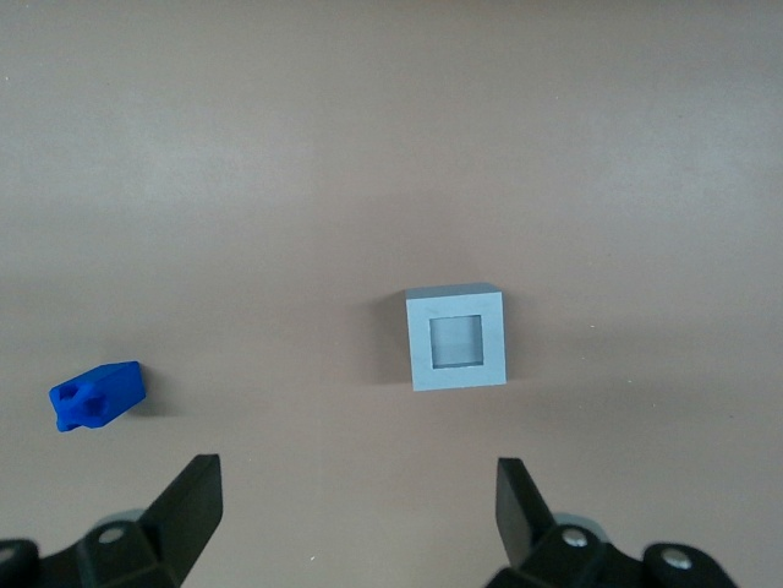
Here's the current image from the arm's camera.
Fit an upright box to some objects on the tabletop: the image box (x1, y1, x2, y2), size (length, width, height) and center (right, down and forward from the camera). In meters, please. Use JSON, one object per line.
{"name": "blue plastic block", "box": [49, 361, 146, 432], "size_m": [0.051, 0.048, 0.090], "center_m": [-0.303, 0.102, 0.496]}

